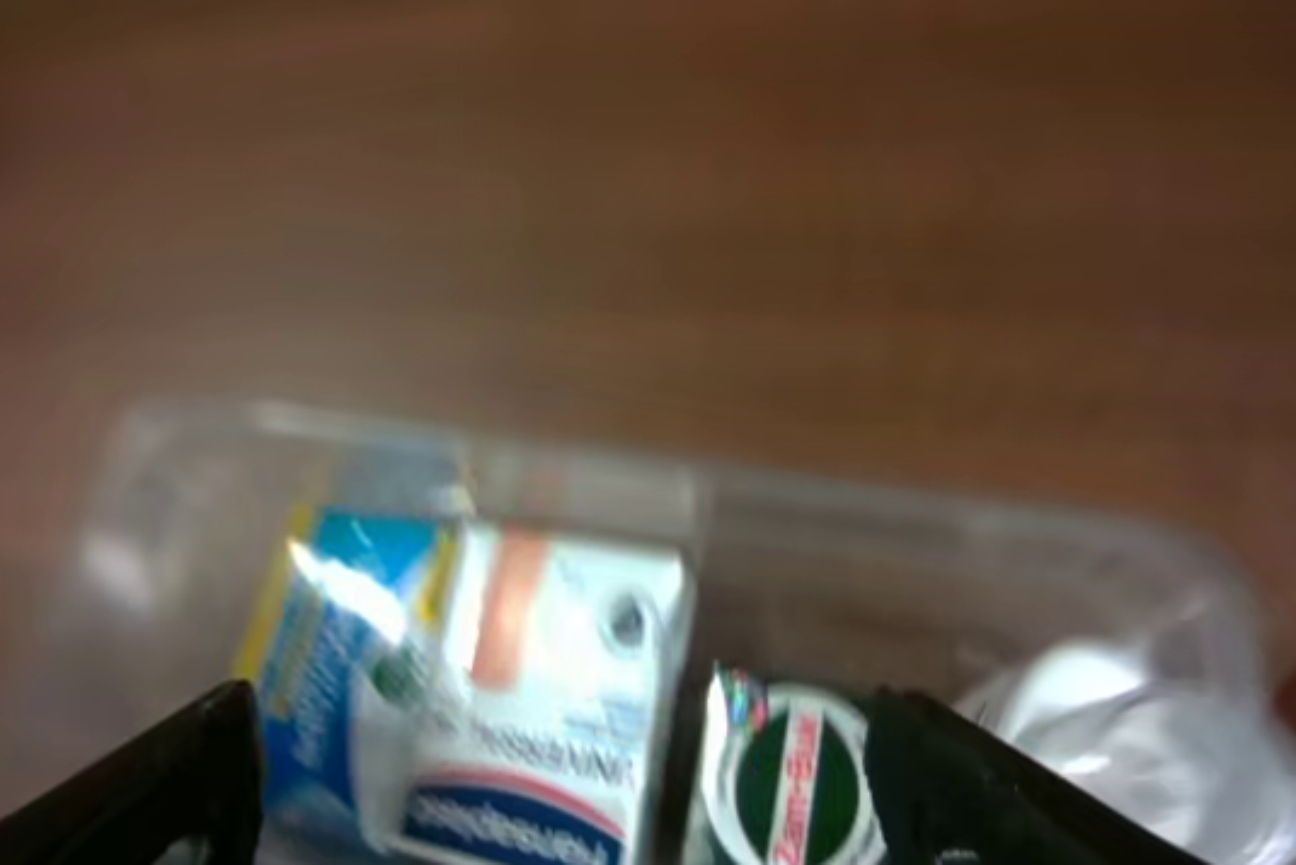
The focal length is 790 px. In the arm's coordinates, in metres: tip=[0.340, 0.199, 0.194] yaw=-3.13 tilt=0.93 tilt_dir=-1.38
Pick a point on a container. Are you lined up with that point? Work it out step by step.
Container: at (870, 585)
Going straight down, the gripper lands at: (709, 797)
Offset right in the picture ≈ 0.061 m
Offset up in the picture ≈ 0.073 m
Picture right, in the arm's axes = (cos(yaw), sin(yaw)) = (cos(-3.13), sin(-3.13)) = (-1.000, -0.012)
Picture up, in the arm's axes = (-sin(yaw), cos(yaw)) = (0.012, -1.000)
Move = offset right × picture right + offset up × picture up = 0.061 × (-1.000, -0.012) + 0.073 × (0.012, -1.000) = (-0.060, -0.074) m
New position = tip + move = (0.340, 0.199) + (-0.060, -0.074) = (0.280, 0.125) m
Length of the move = √((-0.060)² + (-0.074)²) = 0.095 m
Lined up (within 0.02 m)? 0.095 ≥ 0.02, so no
